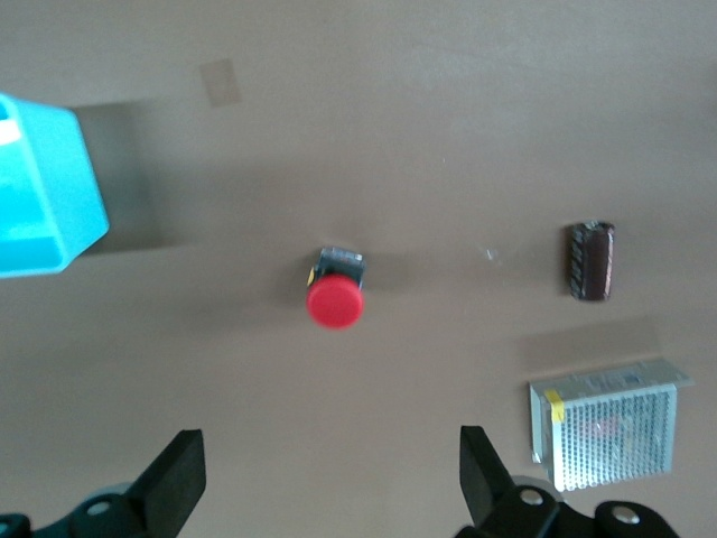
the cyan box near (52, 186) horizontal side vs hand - Left.
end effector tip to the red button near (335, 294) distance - 133 mm.
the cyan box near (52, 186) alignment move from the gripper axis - Left by 188 mm, then up by 108 mm.
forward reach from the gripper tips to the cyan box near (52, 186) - 120 mm.
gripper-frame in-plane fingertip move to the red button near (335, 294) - Left by 7 mm, then up by 38 mm.
